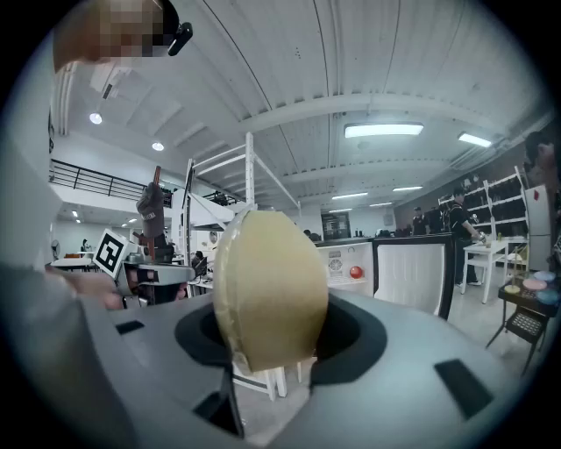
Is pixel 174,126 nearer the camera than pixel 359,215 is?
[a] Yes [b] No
[a] Yes
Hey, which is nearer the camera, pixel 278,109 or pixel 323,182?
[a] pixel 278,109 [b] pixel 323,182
[a] pixel 278,109
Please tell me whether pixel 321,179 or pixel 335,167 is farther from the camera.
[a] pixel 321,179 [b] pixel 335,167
[a] pixel 321,179
